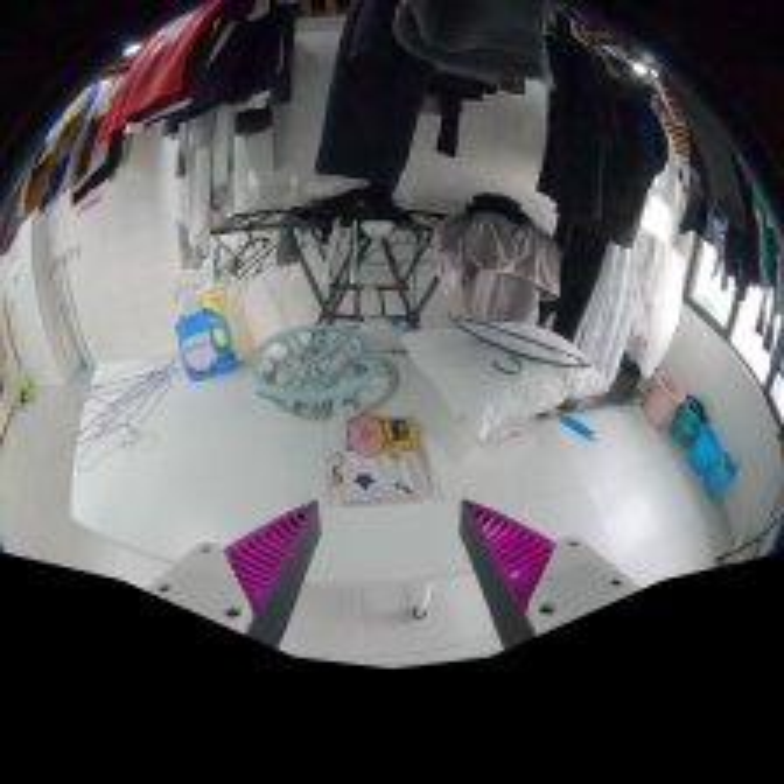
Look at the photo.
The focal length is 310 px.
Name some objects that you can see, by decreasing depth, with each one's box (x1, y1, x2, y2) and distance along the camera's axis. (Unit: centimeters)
1. yellow bottle: [200, 290, 252, 357]; 185.2 cm
2. black pants: [539, 220, 609, 340]; 110.2 cm
3. gray shirt: [434, 214, 560, 322]; 110.2 cm
4. black metal drying rack: [210, 210, 444, 329]; 103.2 cm
5. blue detergent bottle: [175, 290, 238, 382]; 66.8 cm
6. white pillow: [399, 326, 609, 441]; 56.9 cm

